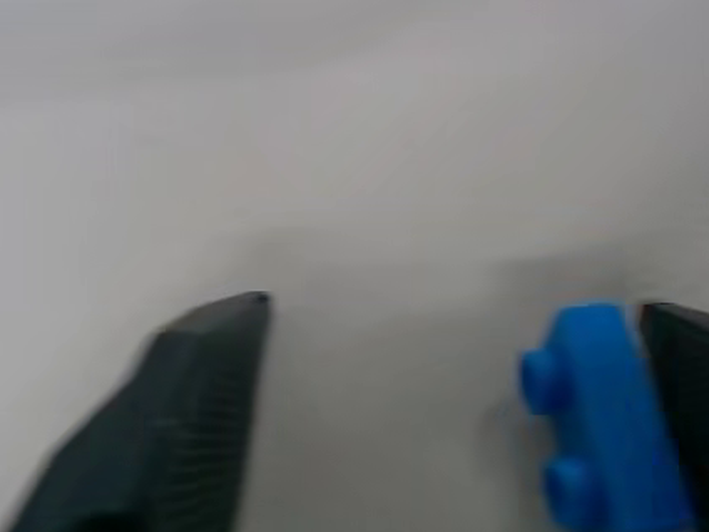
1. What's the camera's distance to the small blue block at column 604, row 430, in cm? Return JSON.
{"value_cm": 7.9}
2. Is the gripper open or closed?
Open
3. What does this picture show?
A blurry close-up shows two dark gripper fingers over a plain whitish surface, with a blue block with round studs beside the right finger.
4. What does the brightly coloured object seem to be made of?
Plastic
